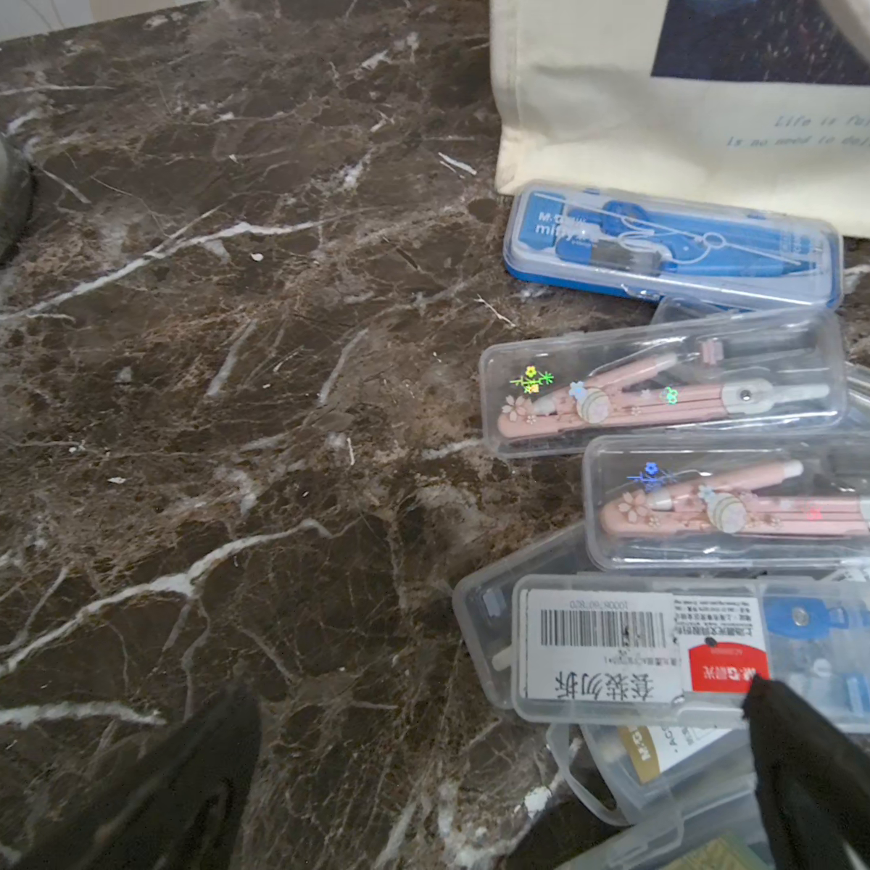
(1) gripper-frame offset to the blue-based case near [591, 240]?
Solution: 4.4cm right, 6.0cm up, 18.8cm forward
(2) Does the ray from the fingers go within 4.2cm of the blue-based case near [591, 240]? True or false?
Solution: false
